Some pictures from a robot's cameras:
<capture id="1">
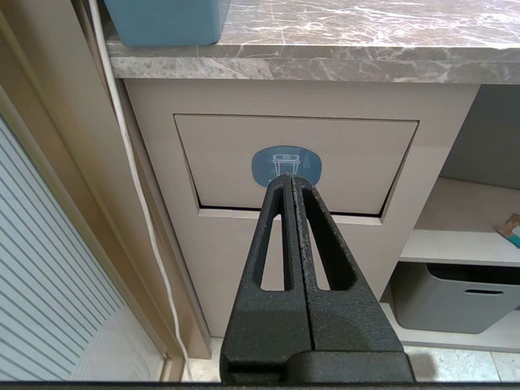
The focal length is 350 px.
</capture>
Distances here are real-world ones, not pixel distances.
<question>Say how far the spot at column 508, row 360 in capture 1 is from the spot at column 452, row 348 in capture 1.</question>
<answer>approx 14.1 cm</answer>
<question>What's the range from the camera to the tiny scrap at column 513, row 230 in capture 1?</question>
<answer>64.8 cm, roughly.</answer>
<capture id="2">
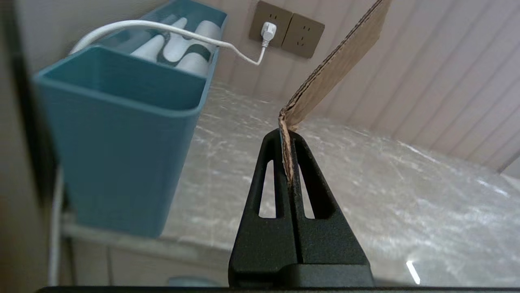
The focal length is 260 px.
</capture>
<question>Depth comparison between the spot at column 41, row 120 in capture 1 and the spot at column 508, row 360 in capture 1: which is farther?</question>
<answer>The more distant is the spot at column 508, row 360 in capture 1.</answer>
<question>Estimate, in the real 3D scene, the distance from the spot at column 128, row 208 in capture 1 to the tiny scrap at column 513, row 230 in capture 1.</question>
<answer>Looks like 68.0 cm.</answer>
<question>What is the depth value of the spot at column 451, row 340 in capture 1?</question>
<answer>It's about 93.6 cm away.</answer>
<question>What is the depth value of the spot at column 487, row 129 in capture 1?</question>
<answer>Depth: 65.1 cm.</answer>
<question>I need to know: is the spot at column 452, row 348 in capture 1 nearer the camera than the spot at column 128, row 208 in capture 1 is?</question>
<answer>no</answer>
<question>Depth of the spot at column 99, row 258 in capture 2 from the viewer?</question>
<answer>About 38.3 cm from the camera.</answer>
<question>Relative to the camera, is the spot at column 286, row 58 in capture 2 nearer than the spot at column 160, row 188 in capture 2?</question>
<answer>no</answer>
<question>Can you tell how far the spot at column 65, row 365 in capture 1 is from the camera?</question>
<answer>I'd estimate 46.8 cm.</answer>
